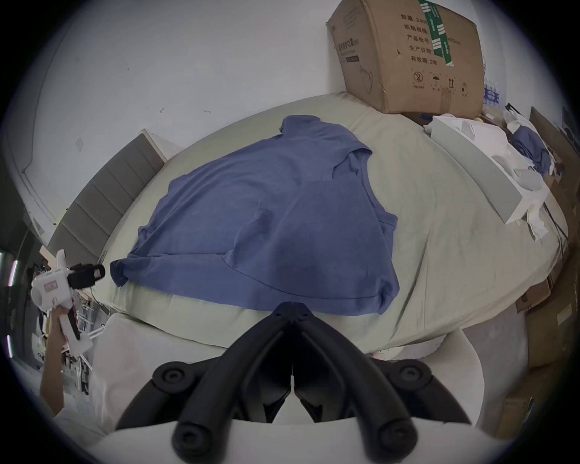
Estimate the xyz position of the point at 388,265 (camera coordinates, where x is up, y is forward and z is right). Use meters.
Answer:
(-0.036, 0.162, 0.104)

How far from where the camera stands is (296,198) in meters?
0.276

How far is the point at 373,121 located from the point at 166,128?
1.437 meters

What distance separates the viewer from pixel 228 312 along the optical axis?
0.193 meters

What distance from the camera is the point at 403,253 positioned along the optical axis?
6.79 inches

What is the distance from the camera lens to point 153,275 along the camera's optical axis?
0.867 feet

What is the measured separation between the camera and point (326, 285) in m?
0.177

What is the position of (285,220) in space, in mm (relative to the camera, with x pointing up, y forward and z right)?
(18, 252, -7)

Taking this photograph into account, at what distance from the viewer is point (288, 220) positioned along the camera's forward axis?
251 millimetres

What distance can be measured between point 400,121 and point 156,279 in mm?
728

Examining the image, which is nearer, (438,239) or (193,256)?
(438,239)

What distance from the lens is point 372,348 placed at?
5.03 inches

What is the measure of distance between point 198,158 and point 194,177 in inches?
10.32

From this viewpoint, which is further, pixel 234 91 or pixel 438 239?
pixel 234 91

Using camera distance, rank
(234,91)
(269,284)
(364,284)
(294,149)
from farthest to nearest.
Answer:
(234,91)
(294,149)
(269,284)
(364,284)

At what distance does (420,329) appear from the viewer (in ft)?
0.392

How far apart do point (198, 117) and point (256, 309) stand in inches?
52.98

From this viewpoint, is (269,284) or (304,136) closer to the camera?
(269,284)

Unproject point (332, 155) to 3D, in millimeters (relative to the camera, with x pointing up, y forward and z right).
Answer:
(158, 325, 87)

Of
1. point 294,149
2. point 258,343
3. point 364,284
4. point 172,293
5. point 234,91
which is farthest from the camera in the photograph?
point 234,91

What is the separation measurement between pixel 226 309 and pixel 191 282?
0.084 meters

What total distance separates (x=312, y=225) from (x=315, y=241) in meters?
0.028

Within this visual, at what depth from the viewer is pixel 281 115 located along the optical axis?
0.687 meters
